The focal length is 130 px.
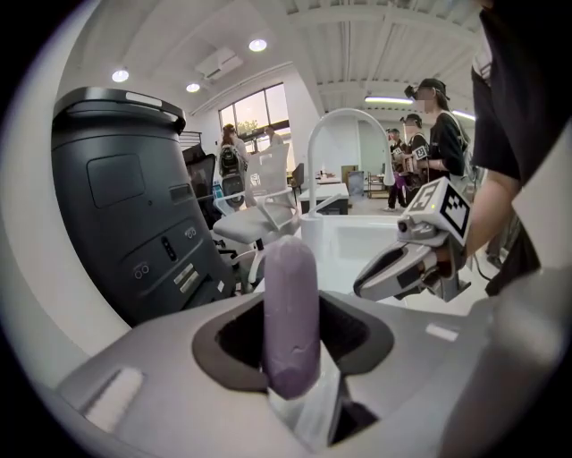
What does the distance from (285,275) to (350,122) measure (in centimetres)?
508.4

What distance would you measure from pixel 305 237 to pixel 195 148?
1.385 meters

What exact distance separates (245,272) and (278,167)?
80.0cm

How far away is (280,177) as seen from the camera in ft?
2.873

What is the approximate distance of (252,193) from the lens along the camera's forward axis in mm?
1080

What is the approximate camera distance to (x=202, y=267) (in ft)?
1.610

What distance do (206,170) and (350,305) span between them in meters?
1.418

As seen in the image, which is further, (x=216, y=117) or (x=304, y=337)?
(x=216, y=117)

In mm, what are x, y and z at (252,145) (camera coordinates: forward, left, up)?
(4770, 1371, 3269)

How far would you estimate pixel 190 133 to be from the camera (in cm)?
450.0

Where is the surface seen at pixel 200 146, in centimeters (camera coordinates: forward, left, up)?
(100.8, 80.0, 75.4)

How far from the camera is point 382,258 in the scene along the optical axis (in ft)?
0.599

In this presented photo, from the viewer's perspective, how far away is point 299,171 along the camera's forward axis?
7.551ft

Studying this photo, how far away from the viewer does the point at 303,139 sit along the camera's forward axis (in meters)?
3.991

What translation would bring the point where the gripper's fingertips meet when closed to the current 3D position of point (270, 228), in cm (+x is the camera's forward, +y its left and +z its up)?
(65.8, 10.4, 4.7)

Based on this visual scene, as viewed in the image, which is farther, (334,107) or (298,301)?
(334,107)

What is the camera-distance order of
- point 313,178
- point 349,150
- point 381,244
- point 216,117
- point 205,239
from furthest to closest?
point 216,117 > point 349,150 > point 205,239 > point 381,244 > point 313,178

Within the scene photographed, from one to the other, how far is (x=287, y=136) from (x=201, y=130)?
4188 millimetres

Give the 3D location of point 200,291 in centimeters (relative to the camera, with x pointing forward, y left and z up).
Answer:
(45.7, 34.8, -25.7)

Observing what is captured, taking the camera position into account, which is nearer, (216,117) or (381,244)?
(381,244)

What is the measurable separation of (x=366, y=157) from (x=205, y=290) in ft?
16.511

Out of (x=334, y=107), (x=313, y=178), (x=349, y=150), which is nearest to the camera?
(x=313, y=178)

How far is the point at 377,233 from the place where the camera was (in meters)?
0.437

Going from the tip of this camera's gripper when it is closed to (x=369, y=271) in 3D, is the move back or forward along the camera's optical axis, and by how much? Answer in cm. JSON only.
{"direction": "forward", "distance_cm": 6.8}

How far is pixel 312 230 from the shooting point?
0.976 feet

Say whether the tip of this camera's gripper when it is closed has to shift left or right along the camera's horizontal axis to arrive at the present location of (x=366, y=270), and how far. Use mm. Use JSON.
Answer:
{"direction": "right", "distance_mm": 114}

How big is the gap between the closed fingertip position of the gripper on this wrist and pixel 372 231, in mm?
454
